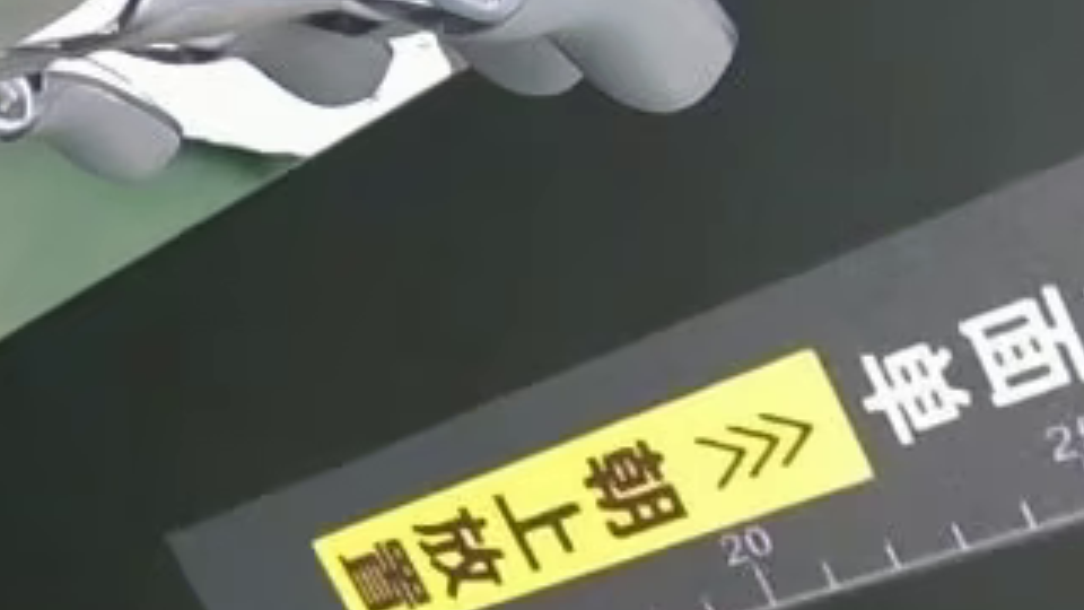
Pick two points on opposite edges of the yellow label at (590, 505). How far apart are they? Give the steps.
True size ≈ 1.9 cm
Edges: (569, 441), (610, 563)
Apparent size = √((610 - 569)² + (563 - 441)²) = 129 px
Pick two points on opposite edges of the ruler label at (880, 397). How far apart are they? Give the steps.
True size ≈ 4.1 cm
Edges: (827, 267), (948, 561)
Apparent size = √((948 - 827)² + (561 - 267)²) = 318 px
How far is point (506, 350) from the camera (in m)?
0.203
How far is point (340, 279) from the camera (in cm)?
21.0
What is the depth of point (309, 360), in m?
0.217
